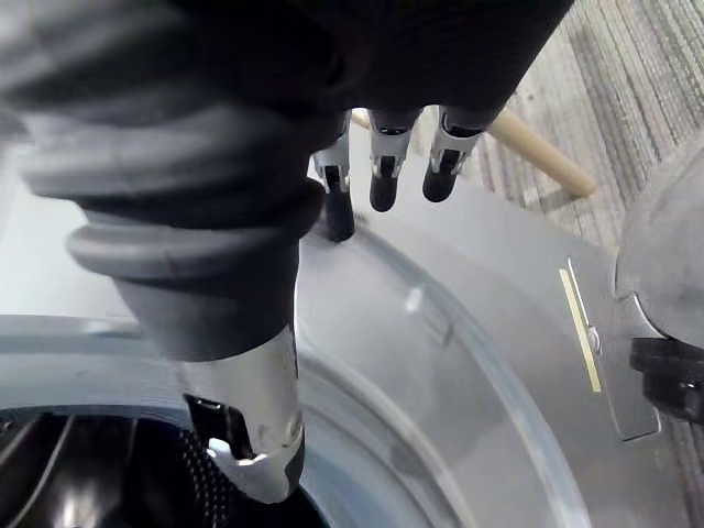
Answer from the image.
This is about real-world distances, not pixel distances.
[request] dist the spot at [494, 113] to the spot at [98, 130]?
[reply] 10.1 cm
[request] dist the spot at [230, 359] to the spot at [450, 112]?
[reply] 8.9 cm
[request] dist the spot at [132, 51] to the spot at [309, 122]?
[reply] 2.3 cm
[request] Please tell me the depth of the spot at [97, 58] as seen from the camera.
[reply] 3.5 cm
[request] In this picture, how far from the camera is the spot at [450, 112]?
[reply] 9.7 cm
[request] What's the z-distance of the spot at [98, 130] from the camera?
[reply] 4.2 cm
